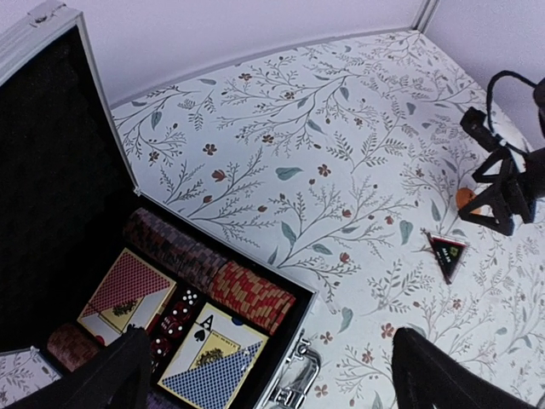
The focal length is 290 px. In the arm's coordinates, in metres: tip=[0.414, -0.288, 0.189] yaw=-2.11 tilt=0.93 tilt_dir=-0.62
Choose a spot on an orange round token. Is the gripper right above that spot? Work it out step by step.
Orange round token: pixel (464, 195)
Spot straight below the gripper: (251, 343)
Gap right in the picture ≈ 0.303 m
Gap up in the picture ≈ 0.175 m
Picture right, in the arm's axes = (cos(yaw), sin(yaw)) = (cos(-2.11), sin(-2.11)) = (-0.513, -0.858)
Picture up, in the arm's axes = (-sin(yaw), cos(yaw)) = (0.858, -0.513)
Move = gap right × picture right + gap up × picture up = 0.303 × (-0.513, -0.858) + 0.175 × (0.858, -0.513) = (-0.005, -0.350) m
Target = tip + move = (0.414, -0.288) + (-0.005, -0.350) = (0.409, -0.638) m
Length of the move = √((-0.005)² + (-0.350)²) = 0.350 m
Lined up (within 0.02 m)? 0.350 ≥ 0.02, so no
